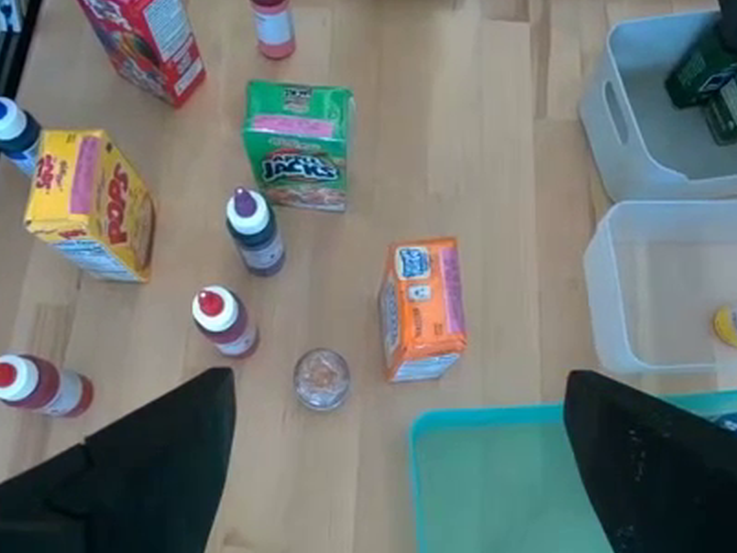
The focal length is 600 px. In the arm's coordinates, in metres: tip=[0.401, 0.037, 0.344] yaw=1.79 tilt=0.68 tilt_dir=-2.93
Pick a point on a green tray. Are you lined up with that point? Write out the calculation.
Green tray: pixel (556, 517)
Spot straight below the gripper: (364, 470)
Gap right in the picture ≈ 0.142 m
Gap up in the picture ≈ -0.035 m
Picture right, in the arm's axes = (cos(yaw), sin(yaw)) = (cos(1.79), sin(1.79)) = (-0.217, 0.976)
Picture up, in the arm's axes = (-sin(yaw), cos(yaw)) = (-0.976, -0.217)
Move = gap right * picture right + gap up * picture up = 0.142 * (-0.217, 0.976) + (-0.035) * (-0.976, -0.217) = (0.003, 0.146) m
New position = tip + move = (0.401, 0.037) + (0.003, 0.146) = (0.404, 0.183) m
Distance to move = sqrt(0.003^2 + 0.146^2) = 0.146 m
Lined up (within 0.02 m)? 0.146 >= 0.02, so no
